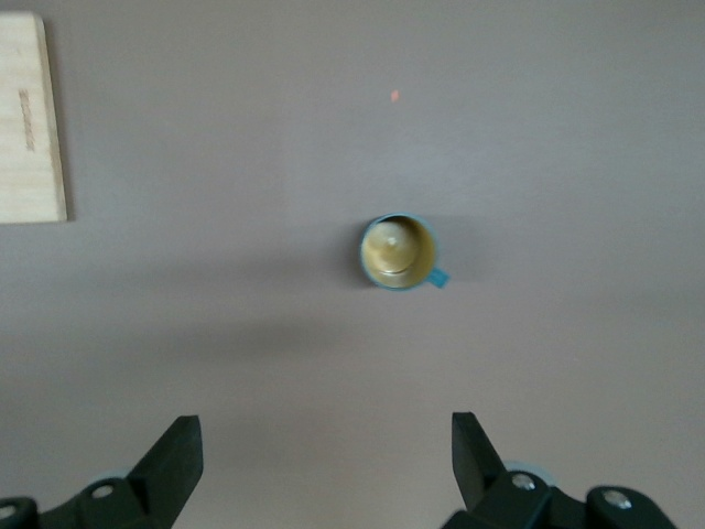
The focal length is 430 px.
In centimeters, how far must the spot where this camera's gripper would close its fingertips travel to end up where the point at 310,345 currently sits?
40.0

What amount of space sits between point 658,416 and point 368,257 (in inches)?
17.81

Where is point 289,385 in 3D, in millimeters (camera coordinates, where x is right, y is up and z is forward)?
(-88, -158, 566)

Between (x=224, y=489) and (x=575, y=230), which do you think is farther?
(x=224, y=489)

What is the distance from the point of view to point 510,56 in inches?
20.16

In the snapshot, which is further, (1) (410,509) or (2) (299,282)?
(1) (410,509)

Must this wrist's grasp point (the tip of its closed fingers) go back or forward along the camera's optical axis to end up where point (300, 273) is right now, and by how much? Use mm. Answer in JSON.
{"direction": "forward", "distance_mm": 382}

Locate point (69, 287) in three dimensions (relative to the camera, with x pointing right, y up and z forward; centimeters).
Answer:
(-36.8, -2.7, 54.6)

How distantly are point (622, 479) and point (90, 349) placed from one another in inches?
29.36

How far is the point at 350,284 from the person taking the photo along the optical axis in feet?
1.799

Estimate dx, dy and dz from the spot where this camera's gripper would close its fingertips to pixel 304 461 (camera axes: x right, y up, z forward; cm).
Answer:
(-5.9, -20.7, 41.7)

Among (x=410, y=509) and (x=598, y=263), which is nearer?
(x=598, y=263)

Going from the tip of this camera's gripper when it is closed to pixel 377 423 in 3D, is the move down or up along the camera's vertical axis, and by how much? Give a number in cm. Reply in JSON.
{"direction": "down", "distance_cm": 15.3}

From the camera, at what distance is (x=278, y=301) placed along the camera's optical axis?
0.551 meters

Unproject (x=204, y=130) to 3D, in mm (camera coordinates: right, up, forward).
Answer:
(-185, 167, 521)

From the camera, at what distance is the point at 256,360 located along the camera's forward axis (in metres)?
0.561

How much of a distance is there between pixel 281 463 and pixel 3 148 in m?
0.525

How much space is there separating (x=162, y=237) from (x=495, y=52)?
470mm

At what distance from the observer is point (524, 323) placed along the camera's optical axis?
55.7cm

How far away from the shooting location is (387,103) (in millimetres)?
519

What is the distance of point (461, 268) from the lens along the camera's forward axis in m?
0.547

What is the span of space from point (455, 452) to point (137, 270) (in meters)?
0.511

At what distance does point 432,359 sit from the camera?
1.846ft

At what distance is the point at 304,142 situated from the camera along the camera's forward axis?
1.719ft

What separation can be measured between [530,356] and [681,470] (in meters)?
0.274
